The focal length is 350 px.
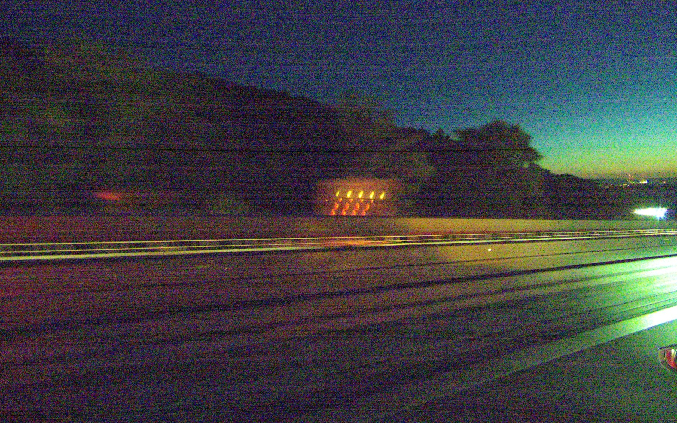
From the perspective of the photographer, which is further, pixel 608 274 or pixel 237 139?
pixel 237 139

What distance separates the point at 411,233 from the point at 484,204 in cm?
6104

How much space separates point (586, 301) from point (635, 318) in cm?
87

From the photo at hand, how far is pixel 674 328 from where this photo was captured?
4676mm

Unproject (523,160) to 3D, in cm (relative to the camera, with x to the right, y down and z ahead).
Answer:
(2924, -819, 5579)

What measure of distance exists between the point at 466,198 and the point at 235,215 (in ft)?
187

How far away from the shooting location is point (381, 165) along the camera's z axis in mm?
38741

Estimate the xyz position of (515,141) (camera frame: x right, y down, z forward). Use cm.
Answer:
(2828, -1134, 5635)

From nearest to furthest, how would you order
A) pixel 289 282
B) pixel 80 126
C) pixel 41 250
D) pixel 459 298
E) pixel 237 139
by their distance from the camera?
pixel 41 250 < pixel 289 282 < pixel 459 298 < pixel 80 126 < pixel 237 139

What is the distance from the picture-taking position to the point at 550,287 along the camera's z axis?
4.88 metres

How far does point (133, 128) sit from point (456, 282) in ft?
103

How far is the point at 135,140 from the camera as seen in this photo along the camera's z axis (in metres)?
32.0

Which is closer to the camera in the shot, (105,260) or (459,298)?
(105,260)

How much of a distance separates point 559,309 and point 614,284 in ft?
6.90

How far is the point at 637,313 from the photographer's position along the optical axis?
5514 mm

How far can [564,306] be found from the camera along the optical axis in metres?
5.57

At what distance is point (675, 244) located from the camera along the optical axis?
7.16m

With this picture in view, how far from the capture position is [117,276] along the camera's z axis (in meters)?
2.32

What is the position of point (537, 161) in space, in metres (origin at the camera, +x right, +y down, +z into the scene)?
(33.12, -8.42, 58.48)

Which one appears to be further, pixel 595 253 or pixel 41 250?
pixel 595 253

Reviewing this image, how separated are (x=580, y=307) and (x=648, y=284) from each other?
3.13 meters

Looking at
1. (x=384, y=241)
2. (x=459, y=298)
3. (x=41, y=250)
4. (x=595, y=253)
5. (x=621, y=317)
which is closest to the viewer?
(x=41, y=250)

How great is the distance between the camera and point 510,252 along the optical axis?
14.6ft
